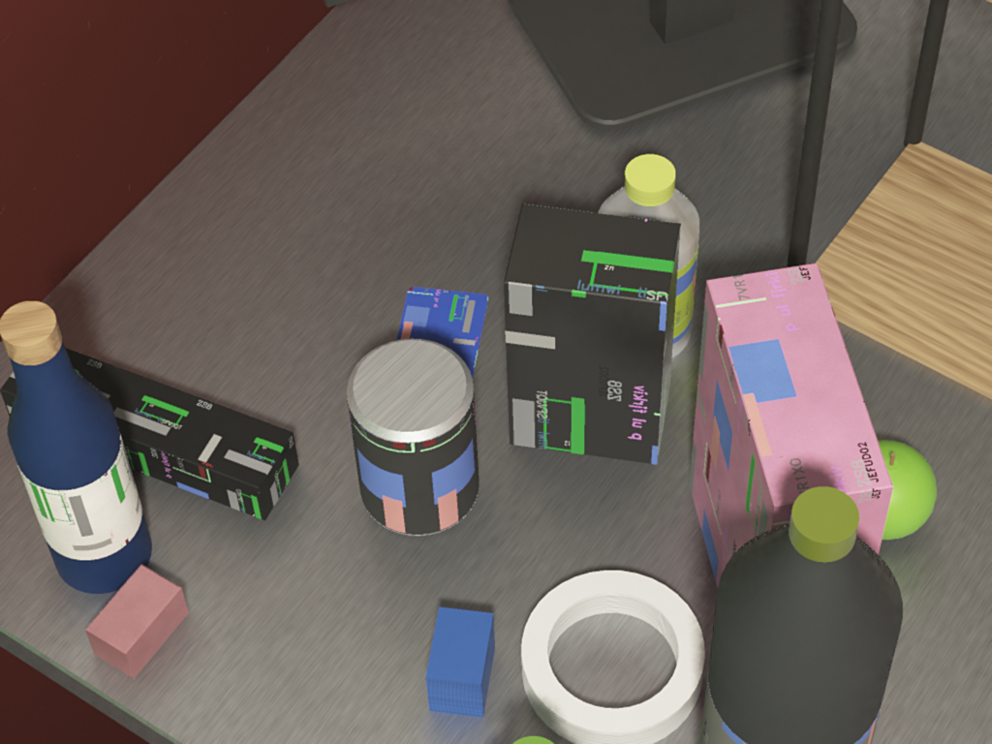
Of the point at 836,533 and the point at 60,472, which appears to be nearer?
the point at 836,533

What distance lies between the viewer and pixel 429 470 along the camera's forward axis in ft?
4.16

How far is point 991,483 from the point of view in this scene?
4.396ft

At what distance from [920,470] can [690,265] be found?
18.9cm

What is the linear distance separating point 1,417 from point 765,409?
1.731 ft

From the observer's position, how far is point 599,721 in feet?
4.02

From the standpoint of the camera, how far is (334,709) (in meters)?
1.26

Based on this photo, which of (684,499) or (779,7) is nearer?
(684,499)

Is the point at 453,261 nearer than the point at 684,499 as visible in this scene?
No

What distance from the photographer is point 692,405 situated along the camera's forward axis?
1381 millimetres

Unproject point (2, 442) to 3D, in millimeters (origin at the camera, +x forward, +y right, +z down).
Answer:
(1378, -314, 45)

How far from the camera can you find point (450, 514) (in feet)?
4.32

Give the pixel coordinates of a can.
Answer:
[415, 436]

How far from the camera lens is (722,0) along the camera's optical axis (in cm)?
154.4

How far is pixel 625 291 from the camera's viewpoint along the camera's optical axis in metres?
1.23

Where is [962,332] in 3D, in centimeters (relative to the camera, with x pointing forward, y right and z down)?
(140.2, 30.2, -2.5)

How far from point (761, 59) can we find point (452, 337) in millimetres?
322

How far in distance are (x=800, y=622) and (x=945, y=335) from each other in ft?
1.51
